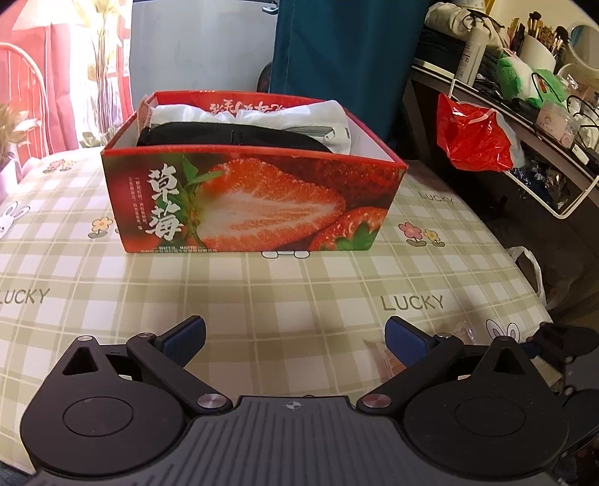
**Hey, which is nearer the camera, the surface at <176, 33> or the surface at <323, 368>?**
the surface at <323, 368>

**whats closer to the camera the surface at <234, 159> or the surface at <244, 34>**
the surface at <234, 159>

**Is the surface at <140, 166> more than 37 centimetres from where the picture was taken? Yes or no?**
no

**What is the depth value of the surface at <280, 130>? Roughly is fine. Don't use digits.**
thirty-three centimetres

